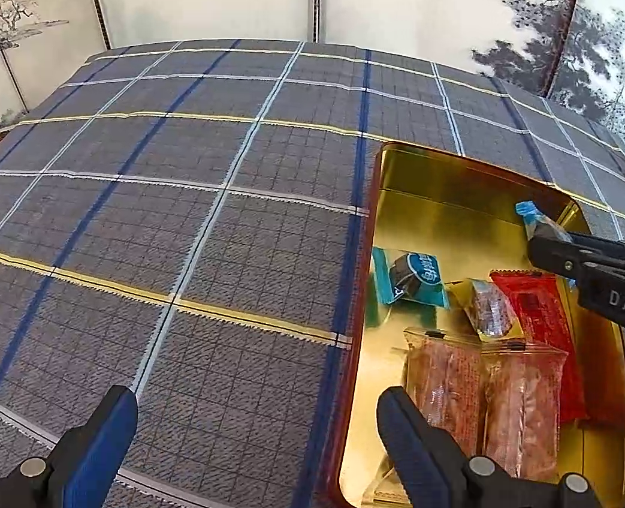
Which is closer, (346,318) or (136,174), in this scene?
(346,318)

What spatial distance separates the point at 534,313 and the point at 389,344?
0.107 m

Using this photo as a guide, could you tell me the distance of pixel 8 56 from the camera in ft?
2.418

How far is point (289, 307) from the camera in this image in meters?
0.223

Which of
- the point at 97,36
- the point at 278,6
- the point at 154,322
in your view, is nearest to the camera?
the point at 154,322

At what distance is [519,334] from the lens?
19.9 centimetres

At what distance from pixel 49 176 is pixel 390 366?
35.3 centimetres

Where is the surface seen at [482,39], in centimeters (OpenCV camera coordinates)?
(35.1, -42.8, 58.9)

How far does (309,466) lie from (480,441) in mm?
92

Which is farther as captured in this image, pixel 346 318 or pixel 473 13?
pixel 473 13

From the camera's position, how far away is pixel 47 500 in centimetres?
4.9

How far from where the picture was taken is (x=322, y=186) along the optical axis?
0.968ft

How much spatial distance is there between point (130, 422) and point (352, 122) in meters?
0.345

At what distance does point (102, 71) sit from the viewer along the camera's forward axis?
0.471 meters

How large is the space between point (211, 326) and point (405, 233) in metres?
0.154

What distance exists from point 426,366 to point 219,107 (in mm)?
334

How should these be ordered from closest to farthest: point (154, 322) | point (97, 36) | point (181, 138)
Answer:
point (154, 322)
point (181, 138)
point (97, 36)

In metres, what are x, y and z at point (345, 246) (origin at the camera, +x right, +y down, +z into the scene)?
(0.023, -0.006, 0.257)

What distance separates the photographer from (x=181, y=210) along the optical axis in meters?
0.270

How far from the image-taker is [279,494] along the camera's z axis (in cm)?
15.3

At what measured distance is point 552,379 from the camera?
0.166 meters

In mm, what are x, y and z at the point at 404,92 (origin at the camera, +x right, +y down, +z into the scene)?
(122, -205, 429)

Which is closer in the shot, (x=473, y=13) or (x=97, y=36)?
(x=473, y=13)
